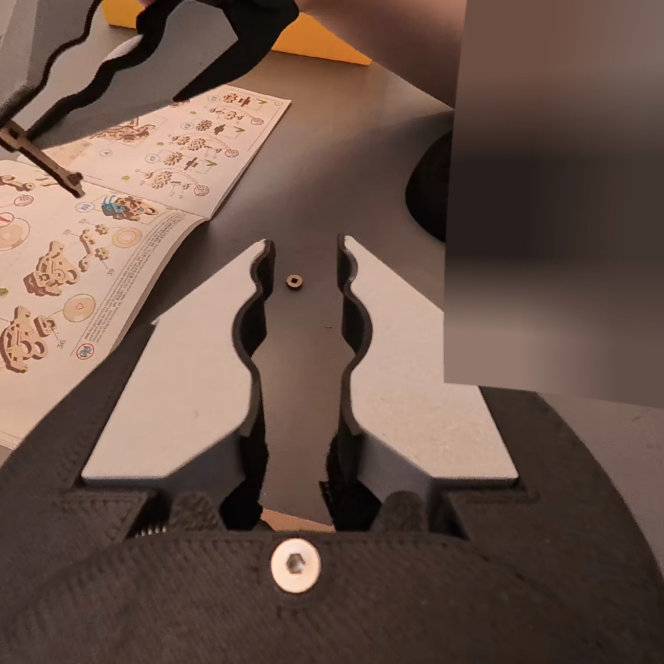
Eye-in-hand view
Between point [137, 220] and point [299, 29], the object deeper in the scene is point [299, 29].
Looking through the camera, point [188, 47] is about 0.156 meters away.
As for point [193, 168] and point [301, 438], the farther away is point [193, 168].
